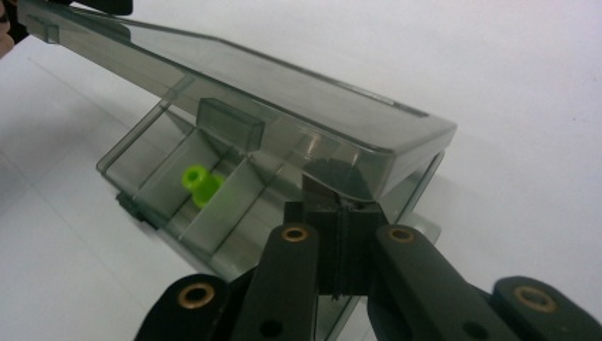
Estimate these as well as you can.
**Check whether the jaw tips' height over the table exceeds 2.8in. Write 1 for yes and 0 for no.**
1

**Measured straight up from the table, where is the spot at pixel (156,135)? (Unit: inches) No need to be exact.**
About 1in

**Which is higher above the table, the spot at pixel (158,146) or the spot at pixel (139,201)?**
The spot at pixel (139,201)

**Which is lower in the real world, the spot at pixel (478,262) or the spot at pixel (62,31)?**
The spot at pixel (478,262)

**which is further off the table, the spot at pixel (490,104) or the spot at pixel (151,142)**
The spot at pixel (151,142)

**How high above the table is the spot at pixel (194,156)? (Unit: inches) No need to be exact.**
About 1in

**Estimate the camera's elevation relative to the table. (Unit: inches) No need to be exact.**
About 8in

